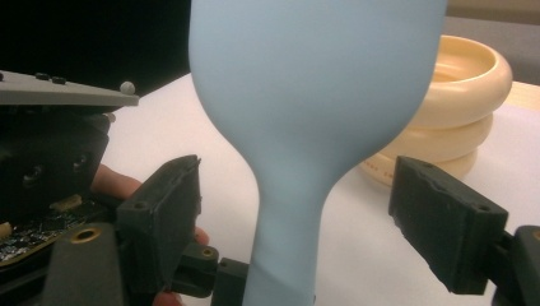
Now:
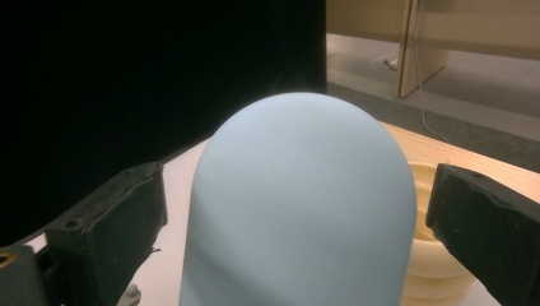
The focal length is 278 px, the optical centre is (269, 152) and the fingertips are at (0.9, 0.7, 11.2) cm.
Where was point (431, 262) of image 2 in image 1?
[443, 109]
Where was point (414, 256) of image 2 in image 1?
[427, 104]
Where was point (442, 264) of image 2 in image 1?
[455, 110]
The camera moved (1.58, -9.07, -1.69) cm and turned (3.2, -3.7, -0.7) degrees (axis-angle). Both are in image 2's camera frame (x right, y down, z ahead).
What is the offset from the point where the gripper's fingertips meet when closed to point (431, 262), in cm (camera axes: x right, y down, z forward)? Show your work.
Match in image 1: (443, 109)
Lens distortion: small
With the camera's turn undone = (443, 109) rotated by (-3.2, 3.7, 0.7) degrees = (468, 126)
Disparity in y = 126 - 262 = -136 px
Pixels from centre = 126 - 152 = -26 px
Depth = (focal length · move down - pixels from centre · move ahead) / disparity = (278 · (-9.07) - (-26) · (-1.69)) / (-136) = (-2521.46 - 43.94) / (-136) = -2565.4 / (-136) = 18.9 cm
Right of the camera = (x - centre x) · depth / focal length = (431 - 269) · 18.9 / 278 = 11.0 cm
Down from the camera = (y - centre y) · depth / focal length = (262 - 152) · 18.9 / 278 = 7.5 cm
Offset = (right, down, depth) - fingertips = (11.0, 7.5, 18.9) - (0.9, 0.7, 11.2) = (10.1, 6.8, 7.7) cm
Between the fingers? no
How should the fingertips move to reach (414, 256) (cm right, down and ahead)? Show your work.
Match in image 1: (427, 104)
Lens distortion: small
With the camera's turn undone = (427, 104) rotated by (-3.2, 3.7, 0.7) degrees = (451, 120)
Disparity in y = 120 - 256 = -136 px
Pixels from centre = 120 - 152 = -32 px
Depth = (focal length · move down - pixels from centre · move ahead) / disparity = (278 · (-9.07) - (-32) · (-1.69)) / (-136) = (-2521.46 - 54.08) / (-136) = -2575.54 / (-136) = 18.9 cm
Right of the camera = (x - centre x) · depth / focal length = (414 - 269) · 18.9 / 278 = 9.9 cm
Down from the camera = (y - centre y) · depth / focal length = (256 - 152) · 18.9 / 278 = 7.1 cm
Offset = (right, down, depth) - fingertips = (9.9, 7.1, 18.9) - (0.9, 0.7, 11.2) = (9.0, 6.4, 7.7) cm
Between the fingers? no
